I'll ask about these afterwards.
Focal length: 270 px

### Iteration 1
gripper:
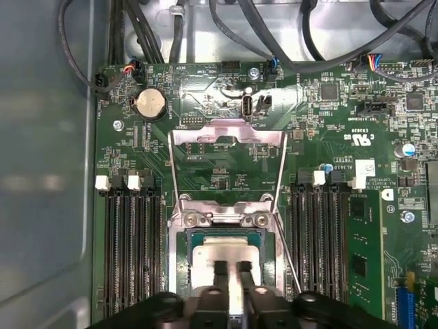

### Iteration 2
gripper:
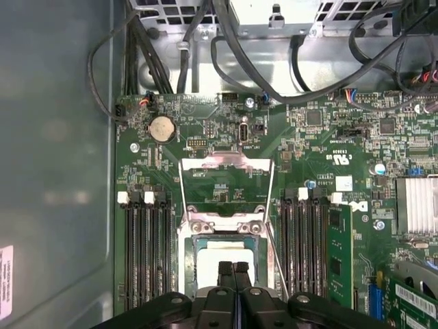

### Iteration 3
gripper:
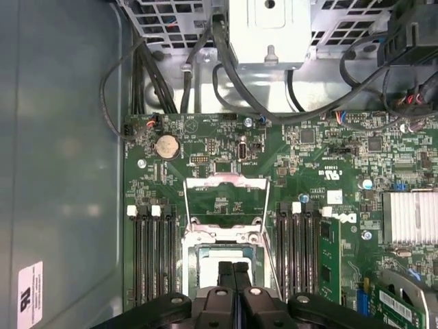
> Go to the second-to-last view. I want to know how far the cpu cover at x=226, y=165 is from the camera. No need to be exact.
About 22 centimetres from the camera.
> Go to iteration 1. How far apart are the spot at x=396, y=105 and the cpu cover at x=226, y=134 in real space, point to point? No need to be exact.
roughly 12 centimetres
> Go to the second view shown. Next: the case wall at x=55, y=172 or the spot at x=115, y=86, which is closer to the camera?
Looks like the case wall at x=55, y=172.
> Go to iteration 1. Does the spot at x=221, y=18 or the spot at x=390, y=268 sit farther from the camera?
The spot at x=221, y=18, it's more distant.
